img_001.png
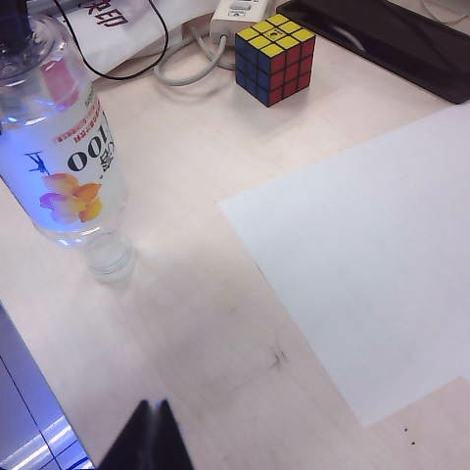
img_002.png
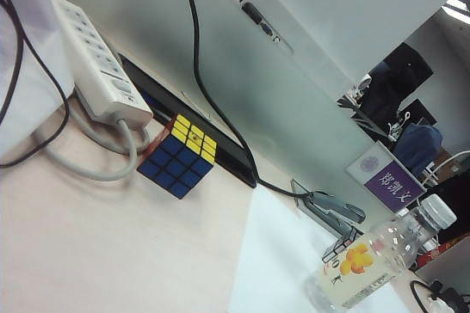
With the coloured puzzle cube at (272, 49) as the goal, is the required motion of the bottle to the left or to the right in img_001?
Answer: right
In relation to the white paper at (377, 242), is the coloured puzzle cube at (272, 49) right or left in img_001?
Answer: left
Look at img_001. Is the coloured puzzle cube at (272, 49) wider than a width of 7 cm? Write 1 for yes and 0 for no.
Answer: 1
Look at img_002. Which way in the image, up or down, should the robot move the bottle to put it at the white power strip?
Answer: up
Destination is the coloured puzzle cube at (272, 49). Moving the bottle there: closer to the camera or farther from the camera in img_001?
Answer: farther
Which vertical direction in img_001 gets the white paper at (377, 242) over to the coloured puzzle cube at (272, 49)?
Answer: up
